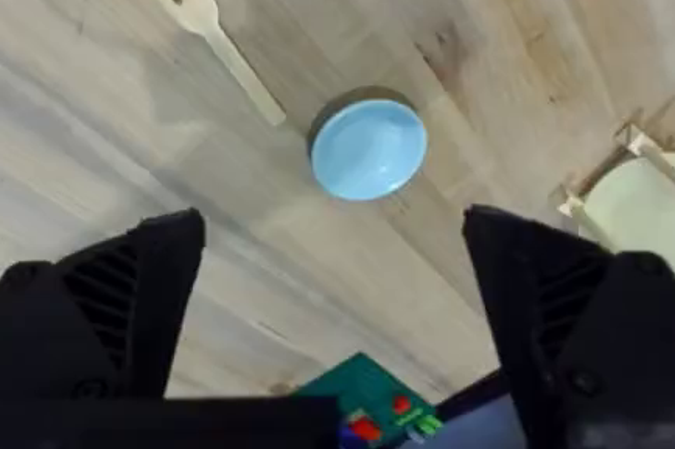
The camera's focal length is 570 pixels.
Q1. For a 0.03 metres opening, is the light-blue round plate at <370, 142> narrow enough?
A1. no

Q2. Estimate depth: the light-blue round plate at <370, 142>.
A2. Roughly 37.6 centimetres from the viewpoint.

